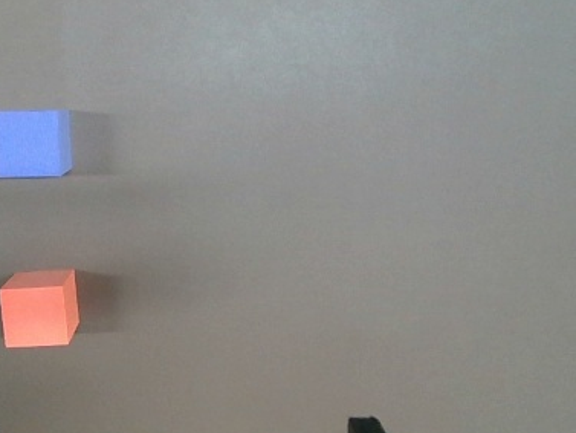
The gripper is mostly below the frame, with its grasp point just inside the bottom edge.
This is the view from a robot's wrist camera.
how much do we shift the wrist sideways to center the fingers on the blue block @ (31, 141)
Left 6.0 inches
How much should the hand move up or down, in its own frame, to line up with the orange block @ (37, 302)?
Down 2.9 inches
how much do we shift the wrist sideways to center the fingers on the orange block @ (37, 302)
Left 6.1 inches
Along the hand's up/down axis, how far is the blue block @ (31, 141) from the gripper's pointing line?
Up 3.2 inches
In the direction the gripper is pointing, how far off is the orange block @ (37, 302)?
15.8 inches
